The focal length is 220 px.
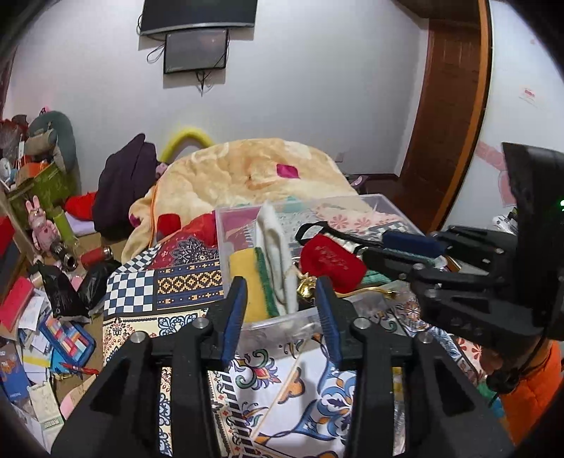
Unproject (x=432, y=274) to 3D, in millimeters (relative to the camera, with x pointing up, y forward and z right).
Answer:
(-29, 107, 92)

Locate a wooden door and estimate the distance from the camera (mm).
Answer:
[448,106], 1339 mm

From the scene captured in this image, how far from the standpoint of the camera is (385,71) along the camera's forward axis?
142.8 centimetres

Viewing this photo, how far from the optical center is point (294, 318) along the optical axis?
15.9cm

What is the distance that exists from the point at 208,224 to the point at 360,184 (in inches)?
53.36

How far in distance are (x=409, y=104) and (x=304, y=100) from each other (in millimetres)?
1261

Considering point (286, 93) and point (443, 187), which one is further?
point (443, 187)

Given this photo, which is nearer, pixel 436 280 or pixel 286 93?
pixel 436 280

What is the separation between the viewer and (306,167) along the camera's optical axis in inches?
32.08

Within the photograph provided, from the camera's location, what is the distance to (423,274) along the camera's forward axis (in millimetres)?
111

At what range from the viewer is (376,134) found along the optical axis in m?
1.853

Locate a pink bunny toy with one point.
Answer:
[42, 226]

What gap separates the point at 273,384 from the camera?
172 mm

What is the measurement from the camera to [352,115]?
1.637 meters

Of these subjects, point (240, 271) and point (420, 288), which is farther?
point (240, 271)

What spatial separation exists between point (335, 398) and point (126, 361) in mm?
195

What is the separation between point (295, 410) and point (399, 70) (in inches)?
94.35

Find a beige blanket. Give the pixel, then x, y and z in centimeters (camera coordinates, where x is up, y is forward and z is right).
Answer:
(254, 169), at (20.3, 73.5, -9.9)

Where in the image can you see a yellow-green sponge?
(252, 282)

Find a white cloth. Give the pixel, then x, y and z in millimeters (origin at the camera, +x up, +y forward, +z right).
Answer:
(275, 243), at (-15, 208, -7)

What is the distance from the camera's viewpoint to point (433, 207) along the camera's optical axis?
180.4 centimetres

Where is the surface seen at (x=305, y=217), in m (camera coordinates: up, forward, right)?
(0.015, 0.309, 0.032)

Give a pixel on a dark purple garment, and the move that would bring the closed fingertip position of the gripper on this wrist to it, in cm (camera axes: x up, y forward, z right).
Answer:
(123, 187), offset (17.5, 46.6, -55.1)
